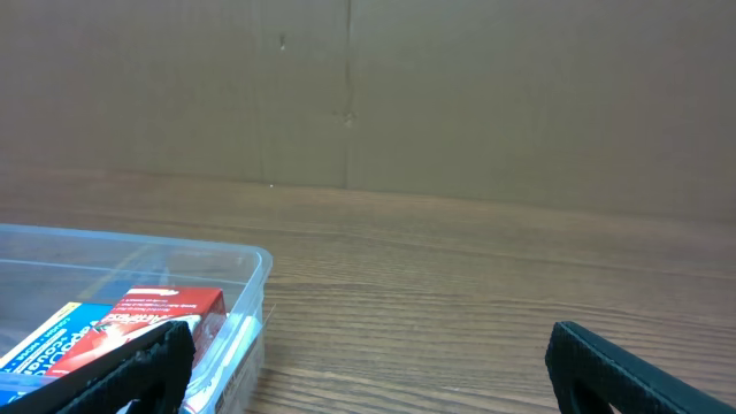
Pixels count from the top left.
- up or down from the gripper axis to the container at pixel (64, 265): down
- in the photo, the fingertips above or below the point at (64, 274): below
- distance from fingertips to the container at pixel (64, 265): 13.0 inches
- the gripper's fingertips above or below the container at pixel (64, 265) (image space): below
